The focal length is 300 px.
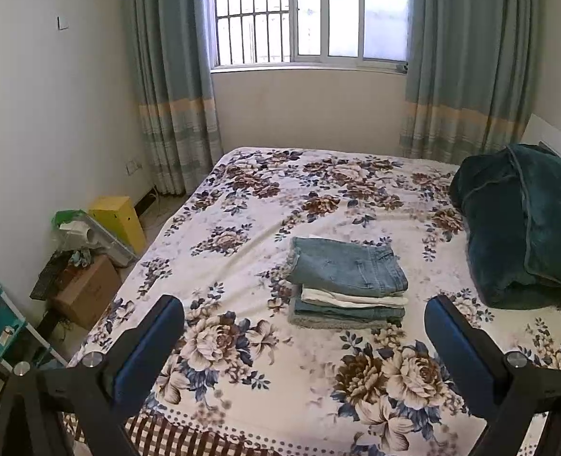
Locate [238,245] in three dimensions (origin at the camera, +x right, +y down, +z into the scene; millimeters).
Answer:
(-168, 71, 1163)

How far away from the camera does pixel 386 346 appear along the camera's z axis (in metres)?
0.78

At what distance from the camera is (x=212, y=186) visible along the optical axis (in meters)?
1.56

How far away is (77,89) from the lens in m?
1.40

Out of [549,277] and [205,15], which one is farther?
[205,15]

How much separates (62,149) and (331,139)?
1797mm

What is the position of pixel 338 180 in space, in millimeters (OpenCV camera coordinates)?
(304, -247, 1500)

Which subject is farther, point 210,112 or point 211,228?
point 210,112

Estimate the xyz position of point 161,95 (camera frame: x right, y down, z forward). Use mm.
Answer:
(-899, -961, 1897)

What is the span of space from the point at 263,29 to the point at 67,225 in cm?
186.5

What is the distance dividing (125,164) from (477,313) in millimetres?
2401

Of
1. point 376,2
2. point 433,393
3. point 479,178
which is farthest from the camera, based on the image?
point 376,2

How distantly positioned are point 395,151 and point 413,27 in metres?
0.86

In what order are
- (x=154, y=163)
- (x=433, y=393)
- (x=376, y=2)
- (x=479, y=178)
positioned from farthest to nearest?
(x=154, y=163) → (x=376, y=2) → (x=479, y=178) → (x=433, y=393)

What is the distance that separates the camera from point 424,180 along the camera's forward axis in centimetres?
146.7

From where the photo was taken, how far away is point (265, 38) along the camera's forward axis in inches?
72.25

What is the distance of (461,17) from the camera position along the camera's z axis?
1.16 metres

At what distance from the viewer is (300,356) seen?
78.3cm

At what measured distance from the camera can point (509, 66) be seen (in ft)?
3.96

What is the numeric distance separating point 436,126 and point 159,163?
2127 millimetres

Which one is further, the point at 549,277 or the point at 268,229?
the point at 268,229

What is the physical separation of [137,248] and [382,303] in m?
1.71

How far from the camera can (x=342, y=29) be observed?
1.62 m
